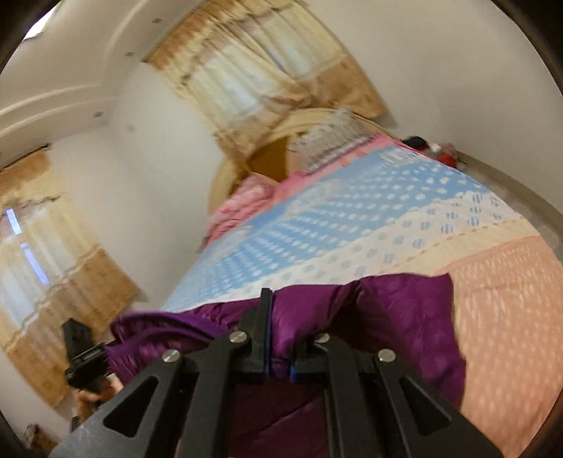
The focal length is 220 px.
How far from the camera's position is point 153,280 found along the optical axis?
1938 millimetres

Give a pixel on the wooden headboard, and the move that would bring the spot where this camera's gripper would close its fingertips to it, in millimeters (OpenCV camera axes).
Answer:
[271,159], offset (-29, -719, 1626)

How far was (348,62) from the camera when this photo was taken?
1.20 meters

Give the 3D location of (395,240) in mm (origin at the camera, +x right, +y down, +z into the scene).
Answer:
(295, 4, 466)

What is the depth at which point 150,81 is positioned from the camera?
150.8 cm

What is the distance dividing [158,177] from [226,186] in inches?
34.47

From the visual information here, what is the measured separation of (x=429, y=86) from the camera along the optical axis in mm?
1110

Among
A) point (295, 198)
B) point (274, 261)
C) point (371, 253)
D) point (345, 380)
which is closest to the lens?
point (345, 380)

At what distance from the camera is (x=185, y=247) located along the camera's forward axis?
2.45 metres

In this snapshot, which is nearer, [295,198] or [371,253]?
[371,253]

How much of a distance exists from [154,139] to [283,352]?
246.6 centimetres

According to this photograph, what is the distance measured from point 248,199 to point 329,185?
2.254 ft

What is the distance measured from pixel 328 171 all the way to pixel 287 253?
0.75 m

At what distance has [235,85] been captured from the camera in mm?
1430

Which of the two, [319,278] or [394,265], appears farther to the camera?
[319,278]

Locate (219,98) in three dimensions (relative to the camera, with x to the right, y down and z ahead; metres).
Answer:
(-0.477, -1.204, 1.513)

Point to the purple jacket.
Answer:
(415,317)

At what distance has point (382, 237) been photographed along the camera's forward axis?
50.8cm

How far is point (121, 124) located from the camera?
5.924ft
